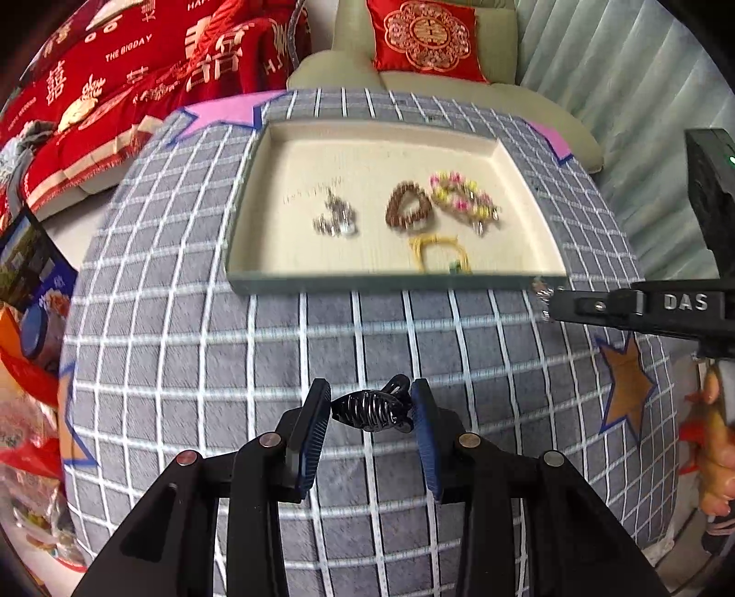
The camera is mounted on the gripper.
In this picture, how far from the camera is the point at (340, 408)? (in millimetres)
120
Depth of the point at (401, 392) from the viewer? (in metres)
0.127
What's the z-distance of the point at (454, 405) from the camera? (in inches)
7.7
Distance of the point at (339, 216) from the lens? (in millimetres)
237
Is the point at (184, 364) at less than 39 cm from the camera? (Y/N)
Y
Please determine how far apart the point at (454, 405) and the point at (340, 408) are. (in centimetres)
10.9
